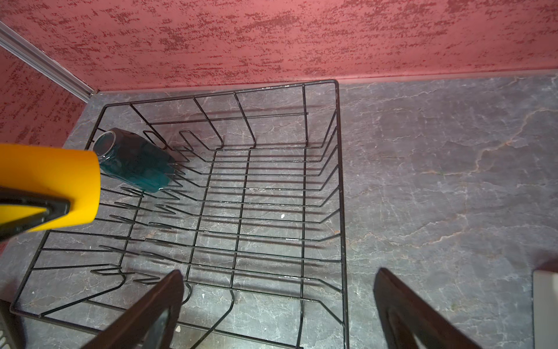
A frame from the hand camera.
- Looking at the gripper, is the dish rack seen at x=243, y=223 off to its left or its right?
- left
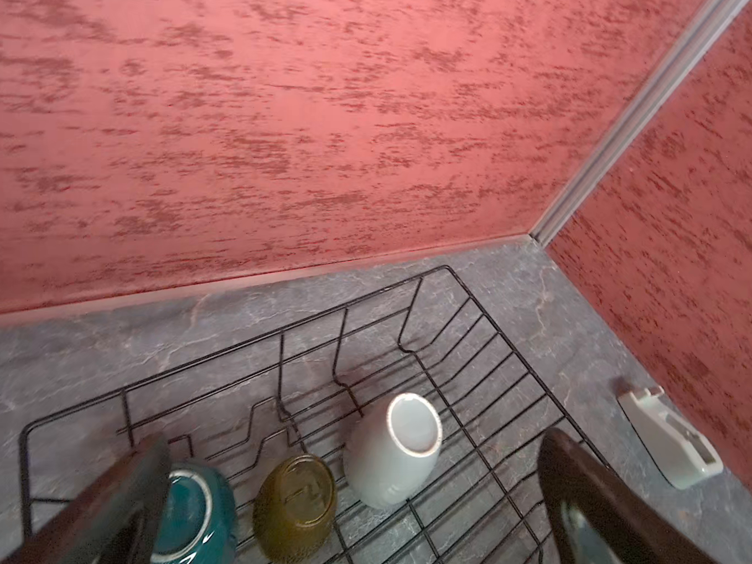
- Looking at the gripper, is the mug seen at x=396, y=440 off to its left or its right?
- right
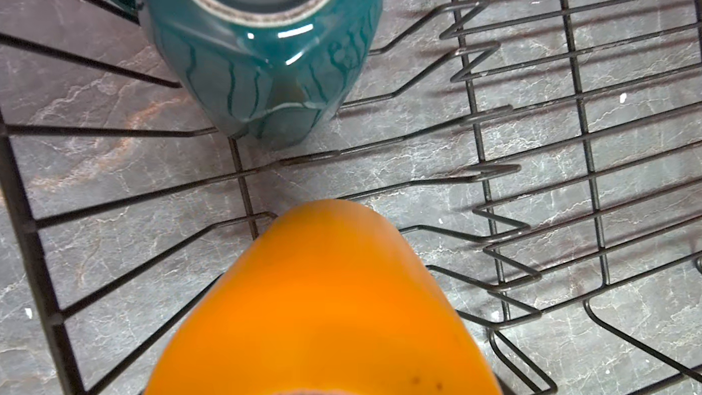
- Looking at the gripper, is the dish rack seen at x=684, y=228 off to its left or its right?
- right
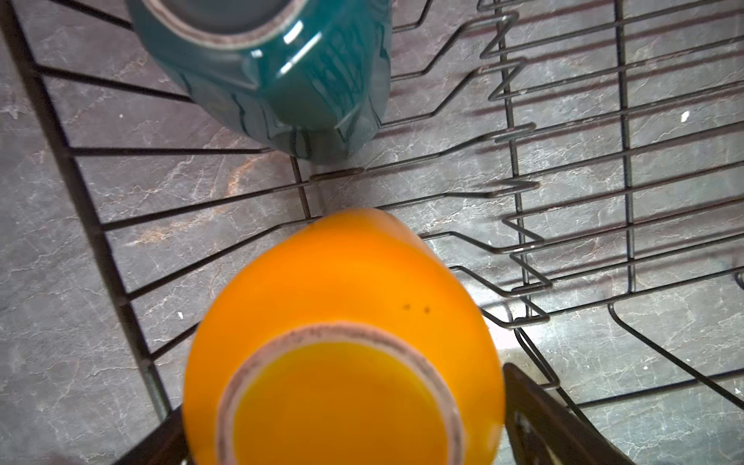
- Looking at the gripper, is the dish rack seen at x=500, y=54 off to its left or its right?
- right
